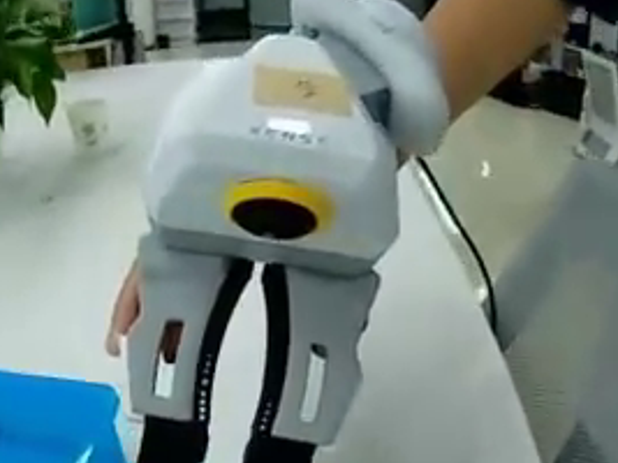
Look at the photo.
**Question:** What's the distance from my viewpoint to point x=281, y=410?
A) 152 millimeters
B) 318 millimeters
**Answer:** A

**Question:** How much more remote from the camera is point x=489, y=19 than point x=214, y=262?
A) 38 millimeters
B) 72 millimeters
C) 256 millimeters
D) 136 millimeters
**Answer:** B

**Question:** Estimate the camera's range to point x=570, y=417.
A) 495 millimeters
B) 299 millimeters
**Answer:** B

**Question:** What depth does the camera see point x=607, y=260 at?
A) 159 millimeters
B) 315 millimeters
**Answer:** B

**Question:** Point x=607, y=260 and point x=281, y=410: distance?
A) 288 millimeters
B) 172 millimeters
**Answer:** A

